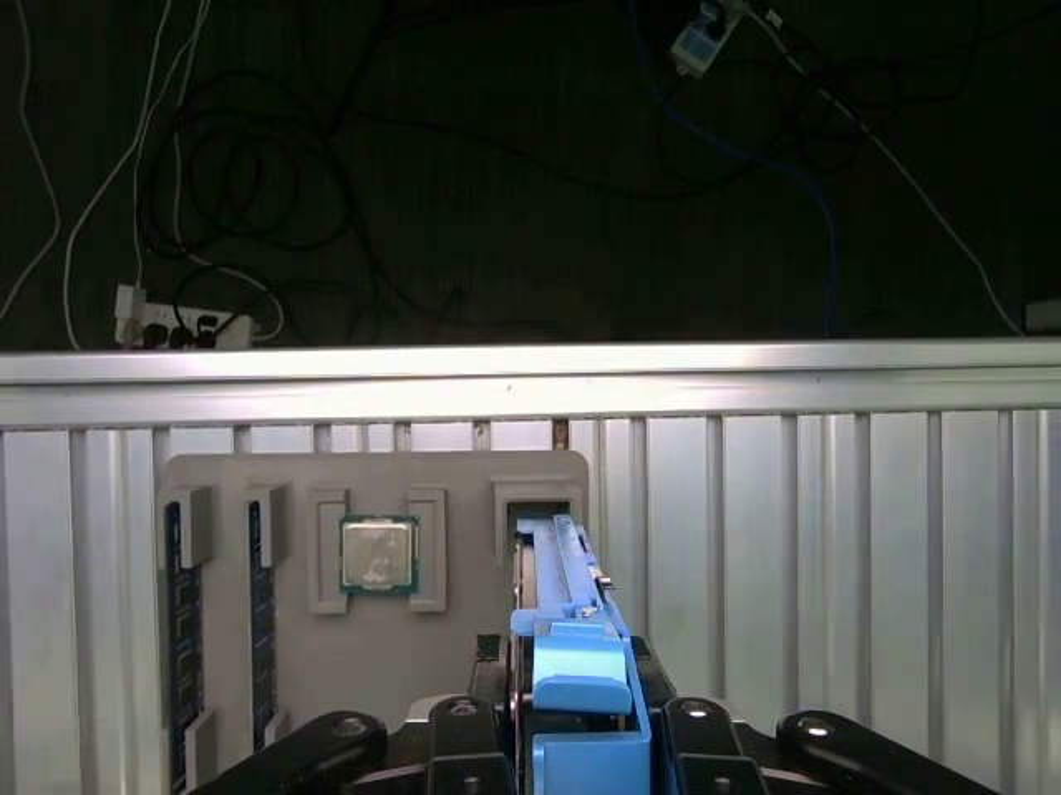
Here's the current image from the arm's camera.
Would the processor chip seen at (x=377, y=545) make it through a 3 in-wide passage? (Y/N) Y
